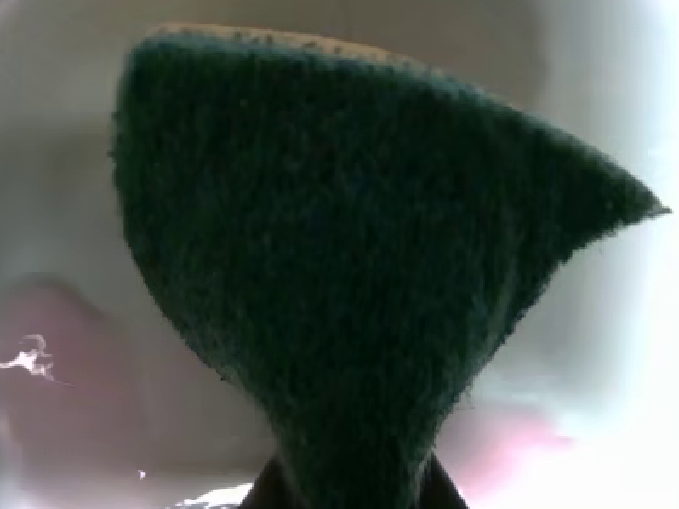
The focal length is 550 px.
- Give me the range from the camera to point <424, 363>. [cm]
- Looks like 6.7 centimetres.
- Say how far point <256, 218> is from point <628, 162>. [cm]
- approx 7.3 centimetres
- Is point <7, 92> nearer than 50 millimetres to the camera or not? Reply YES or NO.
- NO.
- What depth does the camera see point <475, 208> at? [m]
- It's about 0.066 metres away.
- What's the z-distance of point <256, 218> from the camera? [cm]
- Somewhere near 6.6 centimetres.
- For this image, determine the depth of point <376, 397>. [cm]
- That's 6.6 centimetres.
